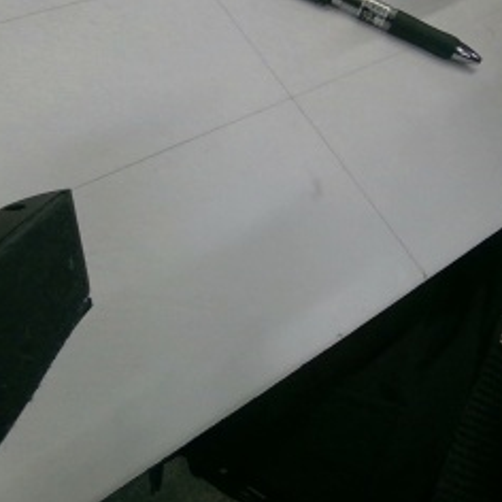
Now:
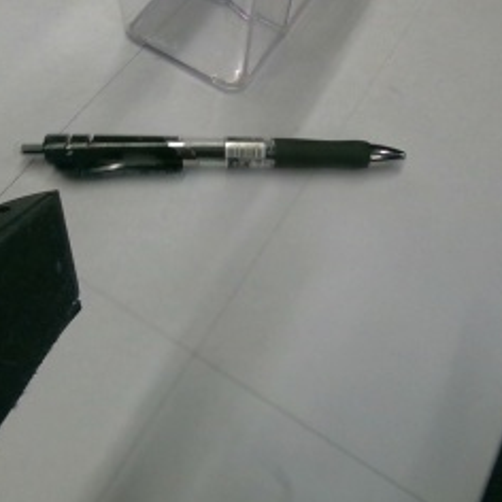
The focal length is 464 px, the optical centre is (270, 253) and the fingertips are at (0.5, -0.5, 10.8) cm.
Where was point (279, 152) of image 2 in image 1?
[396, 19]
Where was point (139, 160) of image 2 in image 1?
out of view
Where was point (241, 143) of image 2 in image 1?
[375, 1]
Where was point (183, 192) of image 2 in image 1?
[323, 18]
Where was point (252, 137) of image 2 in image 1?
[383, 2]
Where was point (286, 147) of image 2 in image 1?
[402, 18]
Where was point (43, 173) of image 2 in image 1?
out of view
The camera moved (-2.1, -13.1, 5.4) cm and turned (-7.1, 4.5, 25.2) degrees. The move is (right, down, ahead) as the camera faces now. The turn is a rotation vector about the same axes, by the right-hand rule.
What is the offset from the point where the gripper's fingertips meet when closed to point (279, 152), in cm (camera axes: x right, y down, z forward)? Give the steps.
Match in image 1: (396, 19)
Lens distortion: small
Without the rotation = (396, 19) rotated by (7.1, -4.5, -25.2) degrees = (236, -81)
Shift in y = -81 − 152 = -233 px
Pixels from centre = -81 − 253 = -334 px
Depth = (focal length × move down − pixels from centre × move ahead) / shift = (464 × (-13.1) − (-334) × 5.4) / (-233) = (-6078.4 − (-1803.6)) / (-233) = -4274.8 / (-233) = 18.3 cm
Right of the camera = (x − centre x) × depth / focal length = (279 − 270) × 18.3 / 464 = 0.4 cm
Down from the camera = (y − centre y) × depth / focal length = (152 − 253) × 18.3 / 464 = -4.0 cm
From the fingertips = (right, down, depth) − fingertips = (0.4, -4.0, 18.3) − (0.5, -0.5, 10.8) = (-0.1, -3.5, 7.5) cm
Would closing now pinch that exact spot? no
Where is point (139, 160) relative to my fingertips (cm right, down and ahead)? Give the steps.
Match in image 1: out of view, so can't triangulate
Depth ≈ 17.3 cm
Right of the camera = (x − centre x) × depth / focal length = (139 − 270) × 17.3 / 464 = -4.9 cm
Down from the camera = (y − centre y) × depth / focal length = (160 − 253) × 17.3 / 464 = -3.5 cm
From the fingertips = (right, down, depth) − fingertips = (-4.9, -3.5, 17.3) − (0.5, -0.5, 10.8) = (-5.4, -3.0, 6.5) cm
Would closing now pinch that exact spot? no
